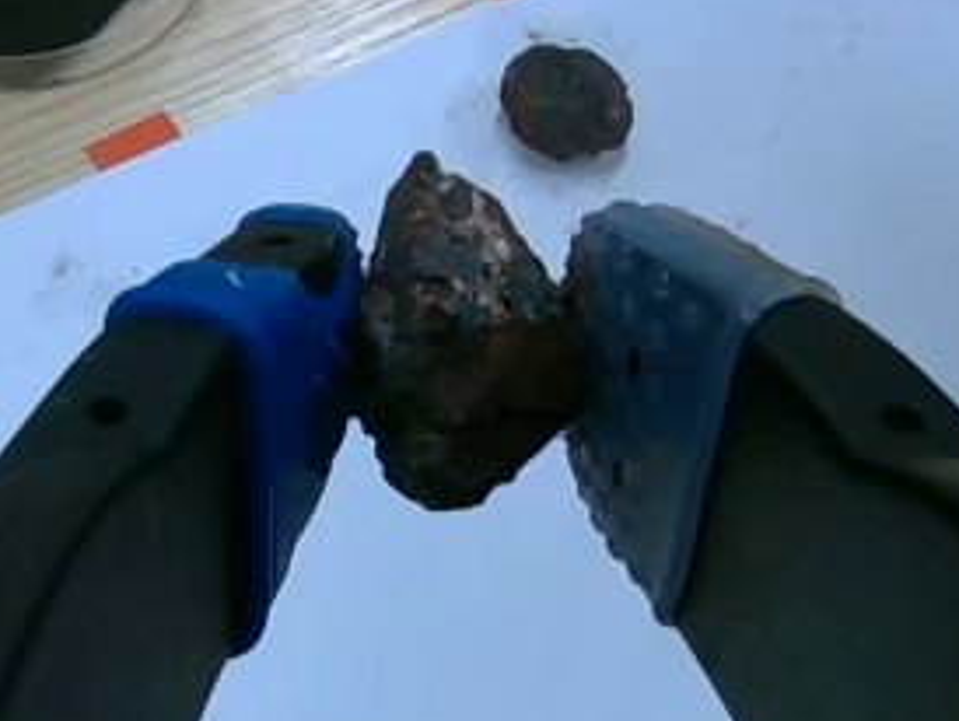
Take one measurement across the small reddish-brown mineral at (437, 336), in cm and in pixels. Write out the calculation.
Actual size ≈ 2.1 cm
Edges: (363, 389), (540, 264)
Apparent size = √((540 − 363)² + (389 − 264)²) = 217 px
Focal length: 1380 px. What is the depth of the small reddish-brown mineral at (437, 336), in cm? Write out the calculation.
Distance = focal length × actual size ÷ apparent size = 1380 × 2.1 ÷ 217 = 13.4 cm
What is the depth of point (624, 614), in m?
0.26
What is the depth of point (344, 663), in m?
0.26
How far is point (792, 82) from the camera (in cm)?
31.3
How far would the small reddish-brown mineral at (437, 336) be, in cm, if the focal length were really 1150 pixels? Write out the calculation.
Distance = focal length × actual size ÷ apparent size = 1150 × 2.1 ÷ 217 = 11.1 cm
